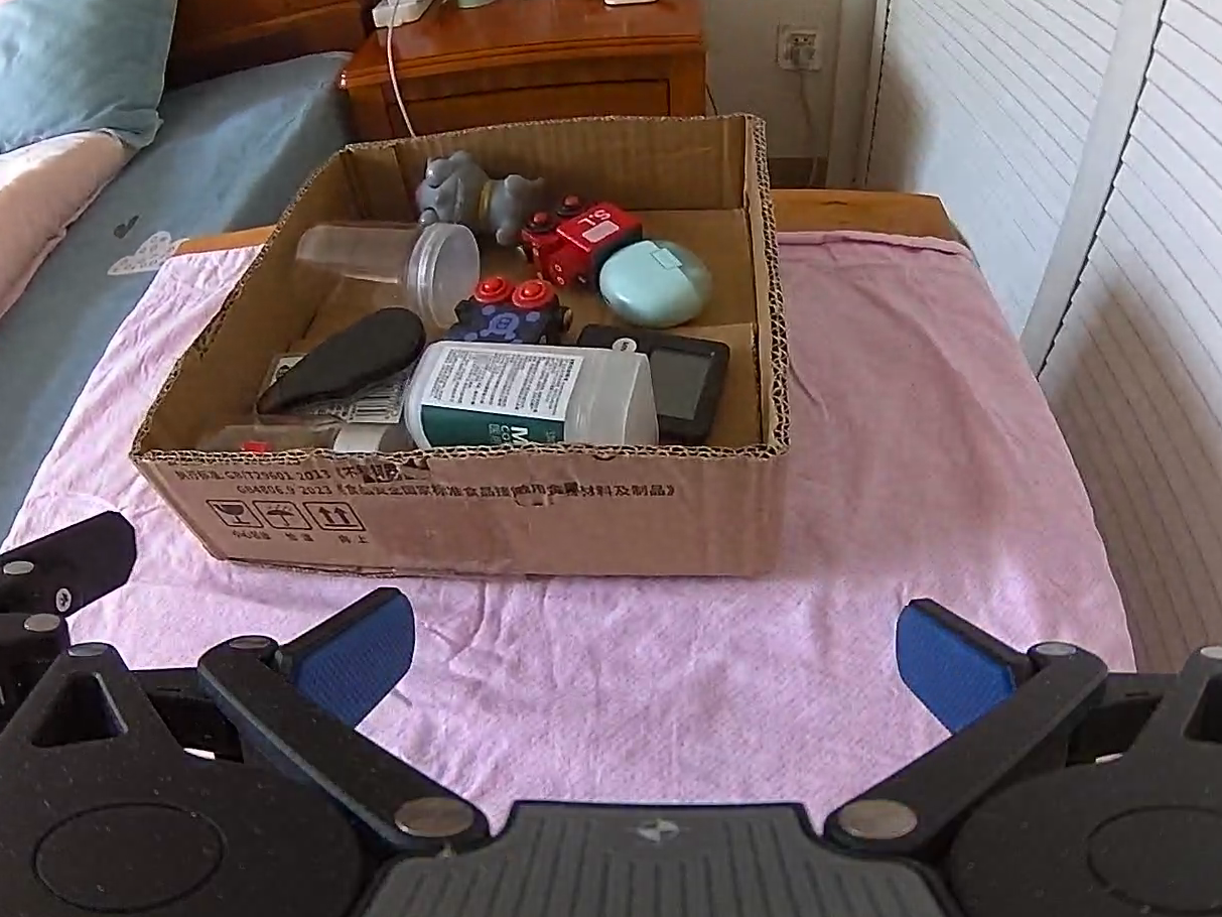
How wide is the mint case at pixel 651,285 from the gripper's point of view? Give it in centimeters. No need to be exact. 5 cm
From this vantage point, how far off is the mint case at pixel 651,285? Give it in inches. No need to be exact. 14 in
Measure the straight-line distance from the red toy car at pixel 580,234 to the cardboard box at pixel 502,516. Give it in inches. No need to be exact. 7 in
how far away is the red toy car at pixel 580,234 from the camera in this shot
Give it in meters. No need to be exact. 0.37 m
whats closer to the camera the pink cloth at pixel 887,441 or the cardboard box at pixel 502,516 the cardboard box
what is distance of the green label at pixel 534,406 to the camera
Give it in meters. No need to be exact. 0.25 m
